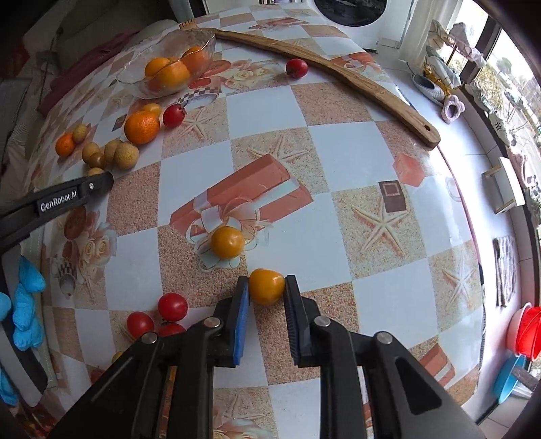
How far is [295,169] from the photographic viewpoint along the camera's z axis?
5.78 inches

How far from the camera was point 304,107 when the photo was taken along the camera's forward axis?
0.16 metres

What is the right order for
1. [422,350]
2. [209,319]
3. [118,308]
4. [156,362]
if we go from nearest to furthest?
[156,362], [209,319], [422,350], [118,308]

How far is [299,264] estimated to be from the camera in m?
0.13

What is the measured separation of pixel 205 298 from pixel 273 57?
26.7 centimetres

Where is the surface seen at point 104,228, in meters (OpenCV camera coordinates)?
(-0.151, -0.002, 0.152)

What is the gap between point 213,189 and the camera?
0.489 feet

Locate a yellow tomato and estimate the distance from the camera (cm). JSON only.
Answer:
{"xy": [266, 286], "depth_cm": 11.1}

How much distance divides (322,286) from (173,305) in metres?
0.10

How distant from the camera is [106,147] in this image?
15.2 cm

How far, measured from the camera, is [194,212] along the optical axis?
14.6cm

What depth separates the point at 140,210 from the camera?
5.98 inches

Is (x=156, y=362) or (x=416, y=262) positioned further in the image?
(x=416, y=262)

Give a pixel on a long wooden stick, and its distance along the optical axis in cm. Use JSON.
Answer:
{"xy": [338, 74], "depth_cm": 16.2}

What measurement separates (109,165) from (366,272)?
0.26 meters

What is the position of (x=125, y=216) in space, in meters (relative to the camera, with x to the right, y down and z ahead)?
(-0.122, -0.012, 0.153)

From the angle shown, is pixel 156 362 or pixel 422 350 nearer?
pixel 156 362

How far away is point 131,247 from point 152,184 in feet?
0.18

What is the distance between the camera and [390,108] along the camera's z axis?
0.14 metres
